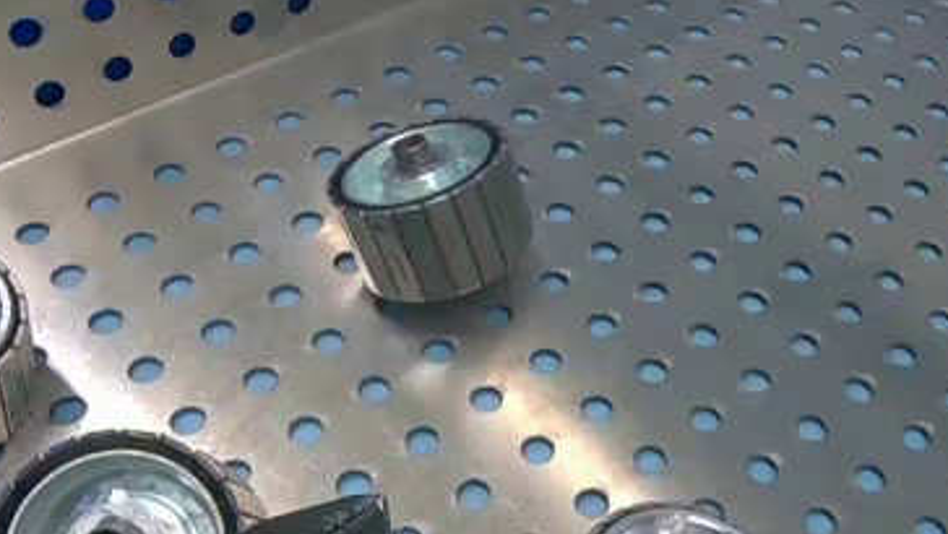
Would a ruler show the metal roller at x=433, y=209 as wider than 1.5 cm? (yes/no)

Yes.

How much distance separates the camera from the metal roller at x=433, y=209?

21.0 cm.

